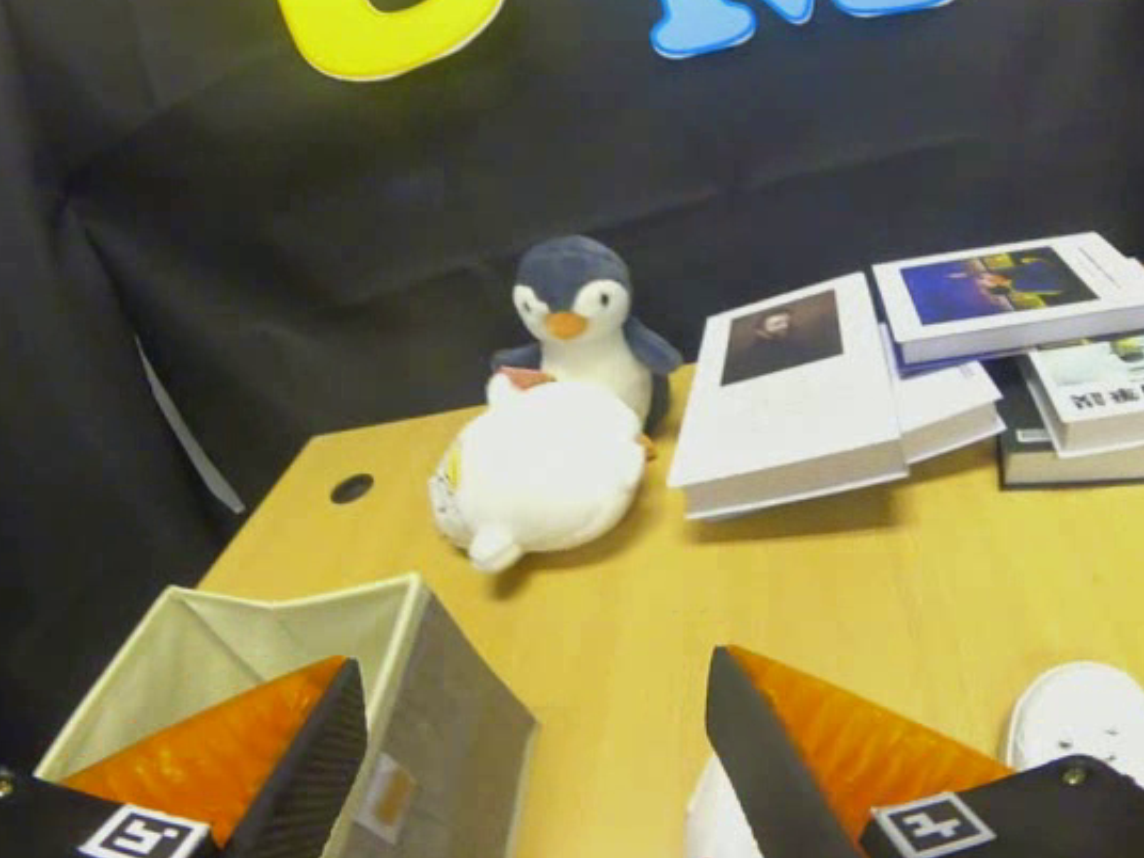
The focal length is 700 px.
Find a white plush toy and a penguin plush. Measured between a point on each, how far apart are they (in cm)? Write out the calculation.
White plush toy: pixel (536, 479), depth ≈ 51.7 cm
Penguin plush: pixel (573, 293), depth ≈ 58.3 cm
Difference across the image ≈ 17.2 cm
Depth difference = 58.3 - 51.7 = 6.6 cm
Straight-line distance = √(difference across the image² + depth difference²) = √(17.2² + 6.6²) = 18.4 cm
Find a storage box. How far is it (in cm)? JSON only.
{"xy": [451, 837], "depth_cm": 26.6}
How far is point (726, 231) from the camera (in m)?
0.760
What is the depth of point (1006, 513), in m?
0.396
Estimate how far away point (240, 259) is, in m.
0.943
